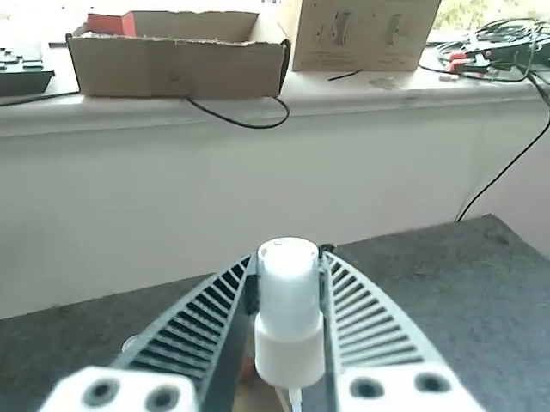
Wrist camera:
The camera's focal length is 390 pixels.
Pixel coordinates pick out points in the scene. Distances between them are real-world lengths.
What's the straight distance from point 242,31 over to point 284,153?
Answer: 0.151 meters.
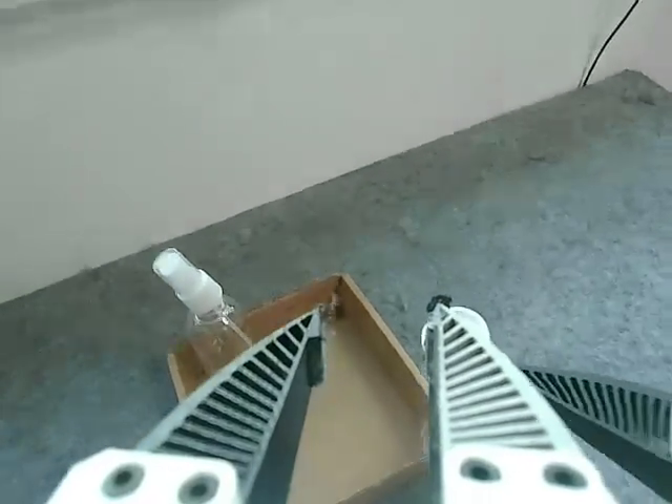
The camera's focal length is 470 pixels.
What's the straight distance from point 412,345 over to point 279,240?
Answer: 0.167 meters.
